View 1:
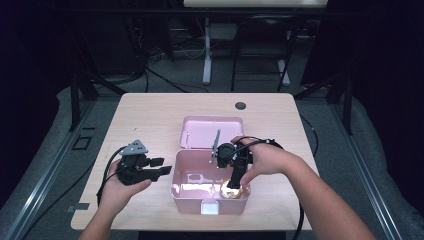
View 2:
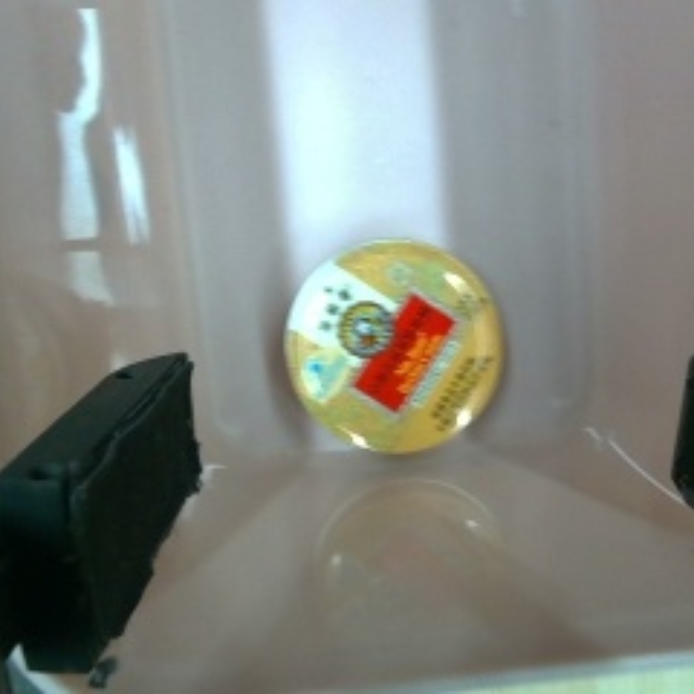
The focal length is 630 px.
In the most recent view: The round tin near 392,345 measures 69 mm across.
